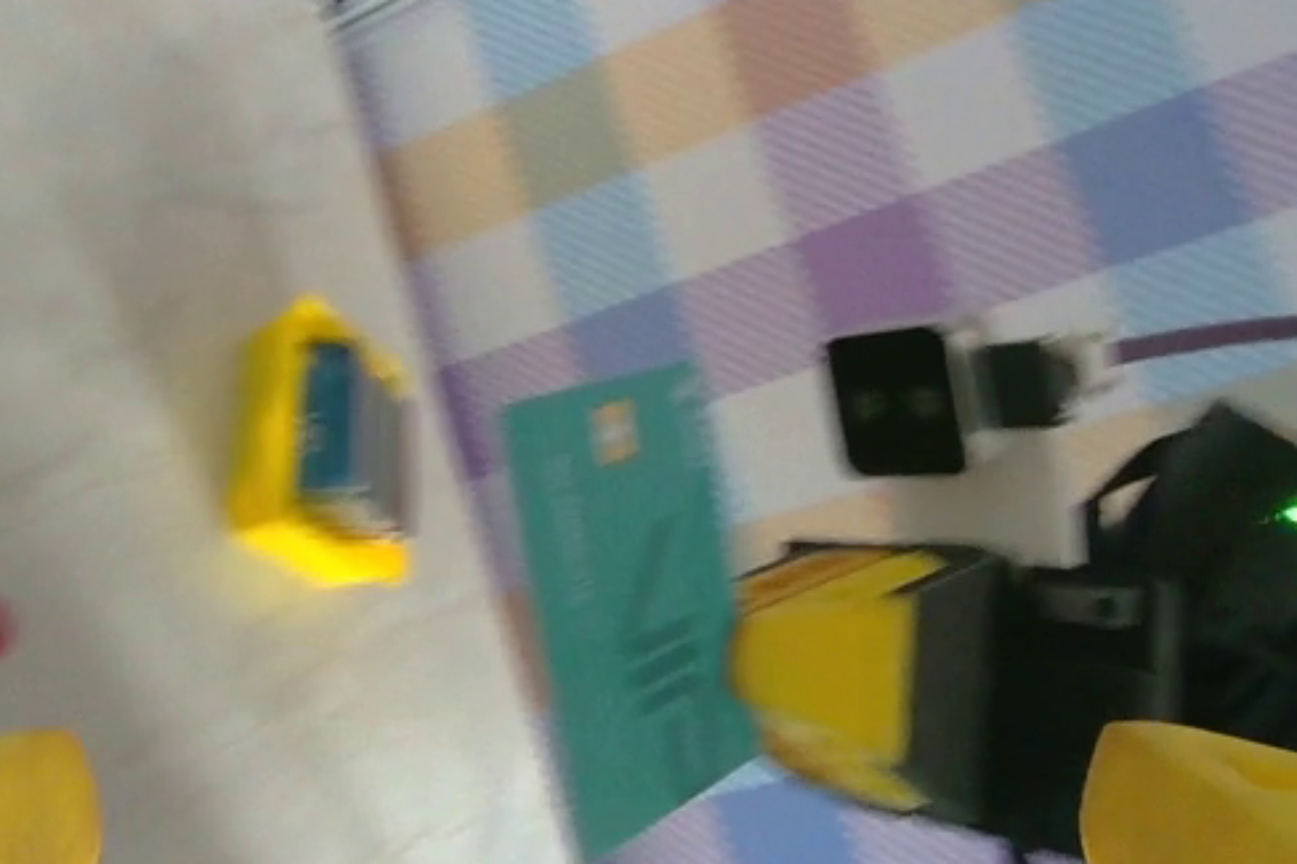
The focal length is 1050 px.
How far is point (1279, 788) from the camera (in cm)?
7.6
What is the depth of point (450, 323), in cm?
80.4
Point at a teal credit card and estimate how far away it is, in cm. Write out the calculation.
Pixel: (612, 466)
Endpoints: (597, 385), (671, 810)
Size in pixels = sqrt((671 - 597)**2 + (810 - 385)**2) = 431 px
Physical size ~ 8.3 cm
Distance from the camera = focal length * physical size / size in pixels = 1050 * 8.3 / 431 = 20.2 cm
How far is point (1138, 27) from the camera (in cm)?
64.9
